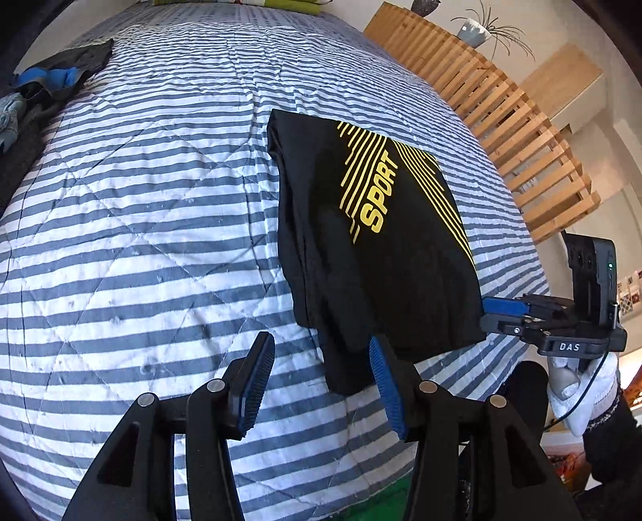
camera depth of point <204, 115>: 232mm
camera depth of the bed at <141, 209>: 167mm
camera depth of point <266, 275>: 192mm
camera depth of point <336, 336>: 174mm
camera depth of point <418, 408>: 66mm
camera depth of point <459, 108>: 690mm
